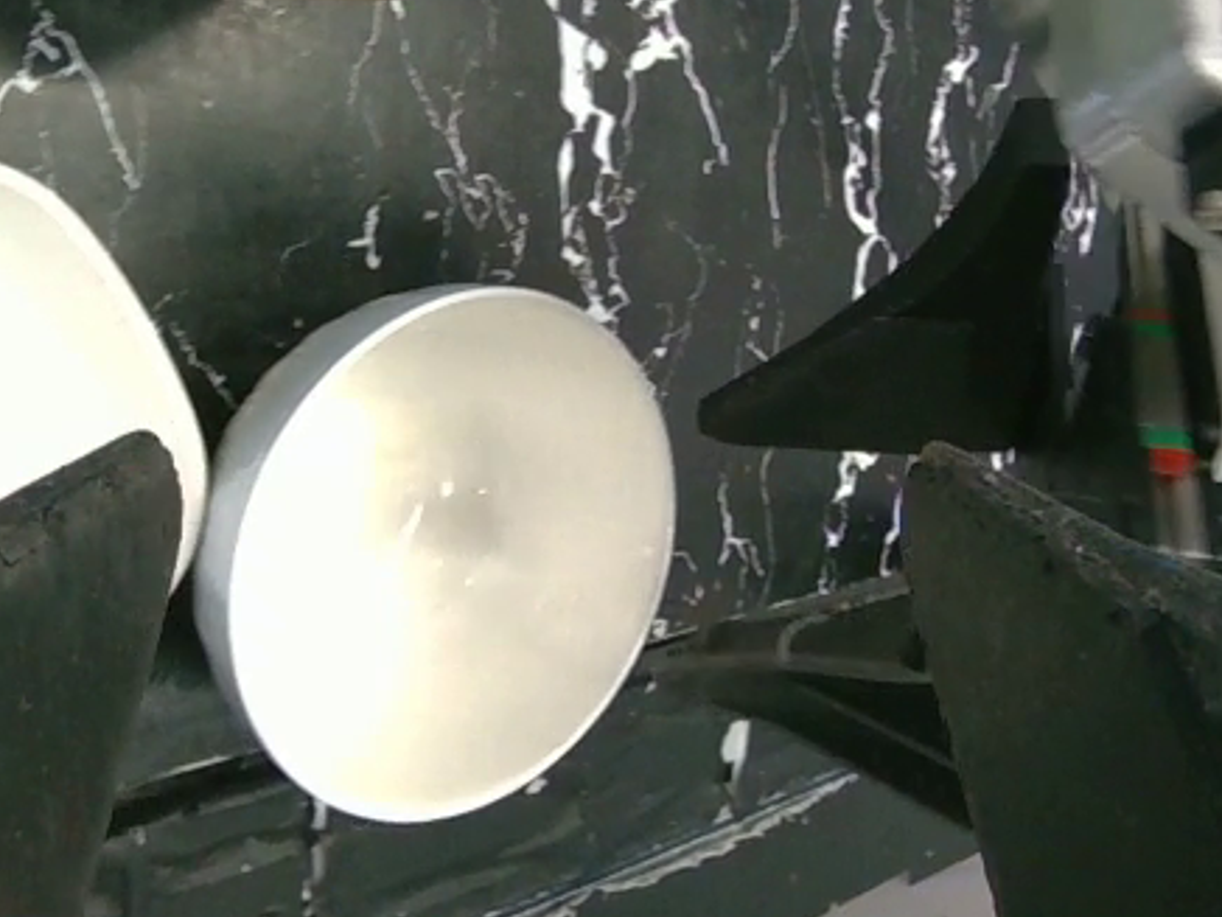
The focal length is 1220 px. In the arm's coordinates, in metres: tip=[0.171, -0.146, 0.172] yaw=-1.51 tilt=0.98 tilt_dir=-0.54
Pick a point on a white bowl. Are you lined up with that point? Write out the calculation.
White bowl: at (441, 517)
Where the gripper would land, going straight down: (167, 359)
Offset right in the image ≈ 0.073 m
Offset up in the image ≈ -0.048 m
Image right, in the arm's axes = (cos(yaw), sin(yaw)) = (cos(-1.51), sin(-1.51)) = (0.061, -0.998)
Image up, in the arm's axes = (-sin(yaw), cos(yaw)) = (0.998, 0.061)
Move = offset right × image right + offset up × image up = 0.073 × (0.061, -0.998) + (-0.048) × (0.998, 0.061) = (-0.043, -0.076) m
New position = tip + move = (0.171, -0.146) + (-0.043, -0.076) = (0.128, -0.222) m
Length of the move = √((-0.043)² + (-0.076)²) = 0.087 m
Lined up (within 0.02 m)? 0.087 ≥ 0.02, so no
